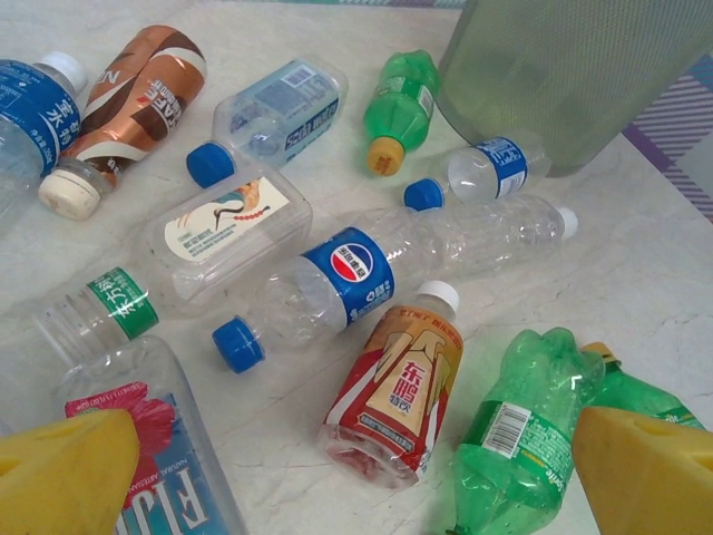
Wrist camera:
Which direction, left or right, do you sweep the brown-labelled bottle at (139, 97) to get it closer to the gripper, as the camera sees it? Right
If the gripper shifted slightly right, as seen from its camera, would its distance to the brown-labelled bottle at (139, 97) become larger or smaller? Larger
